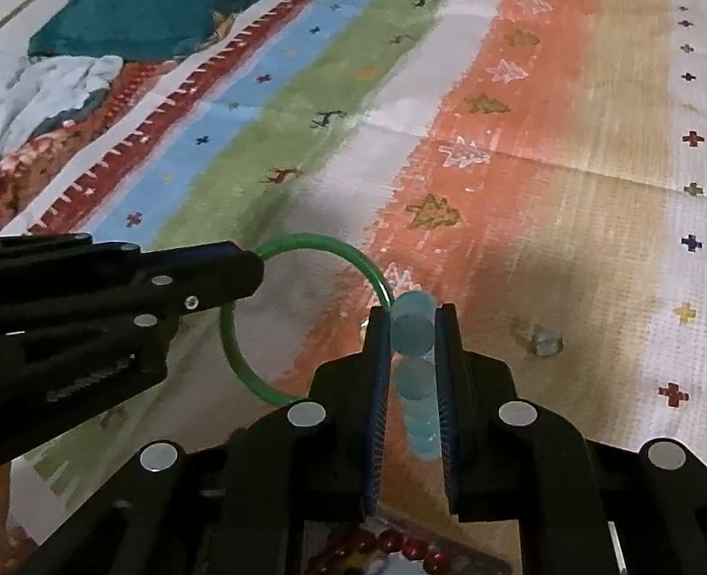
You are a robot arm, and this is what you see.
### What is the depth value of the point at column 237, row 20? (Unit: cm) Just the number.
64.3

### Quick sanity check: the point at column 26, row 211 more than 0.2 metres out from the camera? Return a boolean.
true

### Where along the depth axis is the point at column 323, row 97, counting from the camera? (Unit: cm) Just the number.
46.7

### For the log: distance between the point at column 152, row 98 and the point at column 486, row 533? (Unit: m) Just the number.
0.604

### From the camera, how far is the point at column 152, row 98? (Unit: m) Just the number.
0.562

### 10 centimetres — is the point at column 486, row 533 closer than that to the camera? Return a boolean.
false

